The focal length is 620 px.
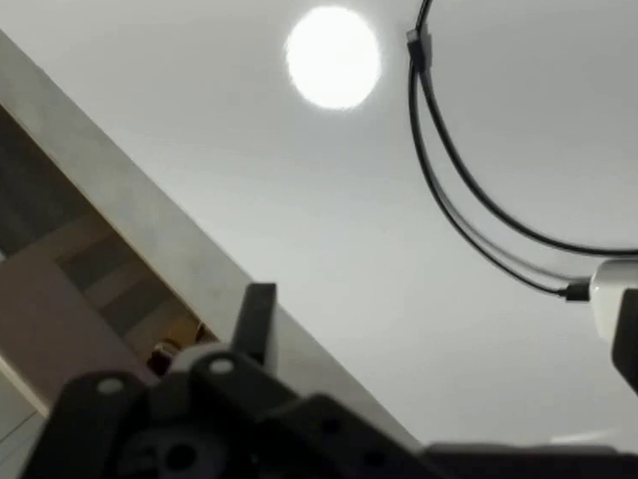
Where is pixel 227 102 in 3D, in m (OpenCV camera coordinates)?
(-0.070, -0.105, 0.481)

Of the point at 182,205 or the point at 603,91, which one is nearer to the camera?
the point at 603,91

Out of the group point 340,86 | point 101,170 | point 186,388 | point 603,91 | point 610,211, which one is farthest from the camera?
point 101,170

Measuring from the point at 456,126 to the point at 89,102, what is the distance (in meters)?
0.338

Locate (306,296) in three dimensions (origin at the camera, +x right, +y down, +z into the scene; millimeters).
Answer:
(-11, 49, 540)

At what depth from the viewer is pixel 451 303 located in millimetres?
468

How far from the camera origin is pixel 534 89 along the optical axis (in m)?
0.360

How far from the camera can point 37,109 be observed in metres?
0.599

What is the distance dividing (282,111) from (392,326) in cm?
19.4

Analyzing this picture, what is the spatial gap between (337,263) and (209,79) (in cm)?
17.5

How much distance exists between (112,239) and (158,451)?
1.833 ft

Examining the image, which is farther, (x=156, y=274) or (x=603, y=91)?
(x=156, y=274)

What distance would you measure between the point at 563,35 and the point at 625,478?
11.91 inches

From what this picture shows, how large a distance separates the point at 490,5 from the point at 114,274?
454 mm

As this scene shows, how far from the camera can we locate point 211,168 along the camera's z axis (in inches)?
20.60

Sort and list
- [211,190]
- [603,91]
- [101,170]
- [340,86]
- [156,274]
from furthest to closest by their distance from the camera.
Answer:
[156,274] > [101,170] > [211,190] > [340,86] > [603,91]

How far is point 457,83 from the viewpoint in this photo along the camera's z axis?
0.381m

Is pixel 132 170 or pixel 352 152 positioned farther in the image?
pixel 132 170

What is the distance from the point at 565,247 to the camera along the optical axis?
39.7 centimetres

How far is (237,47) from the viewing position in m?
0.452

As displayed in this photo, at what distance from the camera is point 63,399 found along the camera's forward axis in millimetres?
106

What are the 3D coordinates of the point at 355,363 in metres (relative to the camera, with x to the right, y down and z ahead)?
(0.033, 0.110, 0.555)

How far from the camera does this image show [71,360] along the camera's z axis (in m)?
0.562
